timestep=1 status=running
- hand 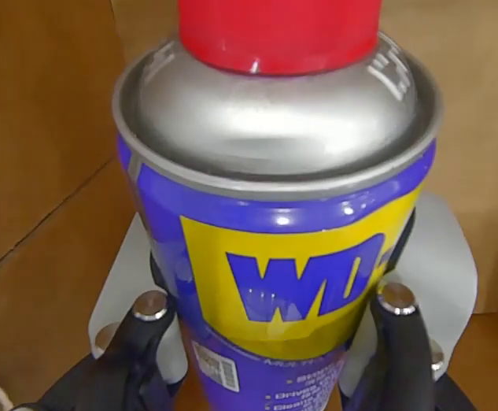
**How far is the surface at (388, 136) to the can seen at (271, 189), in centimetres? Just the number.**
2.3

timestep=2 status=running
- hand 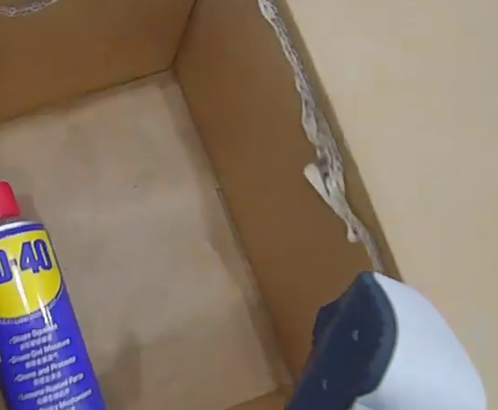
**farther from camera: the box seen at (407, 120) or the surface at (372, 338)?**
box seen at (407, 120)

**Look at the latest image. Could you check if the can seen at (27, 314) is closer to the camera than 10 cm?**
no

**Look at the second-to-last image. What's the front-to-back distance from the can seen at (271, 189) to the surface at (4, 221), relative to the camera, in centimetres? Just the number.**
4.8

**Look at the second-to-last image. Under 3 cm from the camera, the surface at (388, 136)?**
no

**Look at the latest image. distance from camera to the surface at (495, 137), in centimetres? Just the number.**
25.5

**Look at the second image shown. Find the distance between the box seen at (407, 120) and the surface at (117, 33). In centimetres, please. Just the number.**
18.6

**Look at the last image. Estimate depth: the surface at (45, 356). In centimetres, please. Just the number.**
25.3

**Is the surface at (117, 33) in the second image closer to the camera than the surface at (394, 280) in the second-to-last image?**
no

